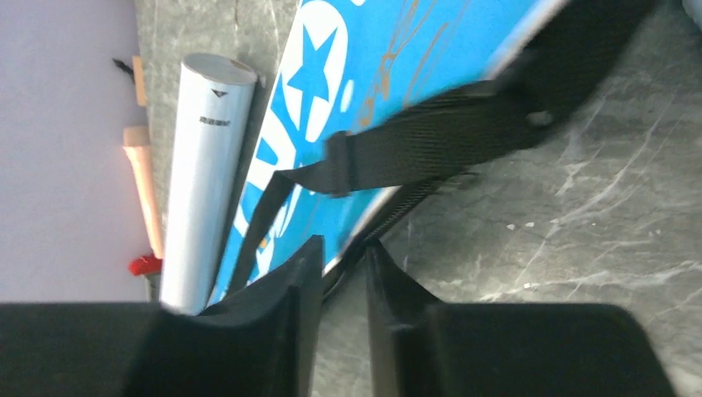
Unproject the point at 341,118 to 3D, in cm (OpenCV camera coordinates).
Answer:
(-1.1, -5.4, 24.8)

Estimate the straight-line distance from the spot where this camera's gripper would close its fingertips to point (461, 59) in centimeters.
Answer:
10.9

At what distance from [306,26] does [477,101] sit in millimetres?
169

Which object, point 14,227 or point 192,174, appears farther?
point 14,227

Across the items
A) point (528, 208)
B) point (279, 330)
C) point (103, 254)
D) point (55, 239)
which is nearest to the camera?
point (279, 330)

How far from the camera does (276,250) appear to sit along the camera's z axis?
320 millimetres

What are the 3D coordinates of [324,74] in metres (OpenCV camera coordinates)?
(-0.023, -0.086, 0.251)

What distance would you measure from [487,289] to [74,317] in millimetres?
228

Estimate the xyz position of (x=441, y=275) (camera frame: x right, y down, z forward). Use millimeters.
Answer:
(58, 54, 248)

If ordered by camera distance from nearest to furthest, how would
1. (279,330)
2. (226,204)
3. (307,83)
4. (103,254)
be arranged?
(279,330)
(307,83)
(226,204)
(103,254)

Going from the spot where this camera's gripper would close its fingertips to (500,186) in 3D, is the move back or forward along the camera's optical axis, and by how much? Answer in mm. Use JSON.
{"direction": "forward", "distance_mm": 60}

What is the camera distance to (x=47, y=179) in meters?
0.531

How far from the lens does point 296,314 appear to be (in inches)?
3.58

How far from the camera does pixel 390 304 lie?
0.252 feet

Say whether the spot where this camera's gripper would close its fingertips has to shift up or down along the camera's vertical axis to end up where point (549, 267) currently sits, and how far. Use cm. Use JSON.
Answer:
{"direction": "down", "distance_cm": 2.1}

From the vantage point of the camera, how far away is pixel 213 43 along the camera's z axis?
0.392 m

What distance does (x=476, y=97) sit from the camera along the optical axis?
133 millimetres

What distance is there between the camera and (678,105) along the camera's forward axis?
15.1 cm

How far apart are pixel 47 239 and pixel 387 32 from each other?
0.621 meters

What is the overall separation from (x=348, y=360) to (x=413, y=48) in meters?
0.275

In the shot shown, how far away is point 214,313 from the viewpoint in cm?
6.9

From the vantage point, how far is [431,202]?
0.797 feet

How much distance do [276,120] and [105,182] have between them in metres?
0.450

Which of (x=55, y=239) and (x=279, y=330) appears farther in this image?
(x=55, y=239)

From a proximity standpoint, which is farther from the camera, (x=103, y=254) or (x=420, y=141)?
(x=103, y=254)

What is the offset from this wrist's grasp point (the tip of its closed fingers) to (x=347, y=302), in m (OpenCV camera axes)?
(-0.003, 0.076, 0.171)

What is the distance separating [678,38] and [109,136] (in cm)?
68.6
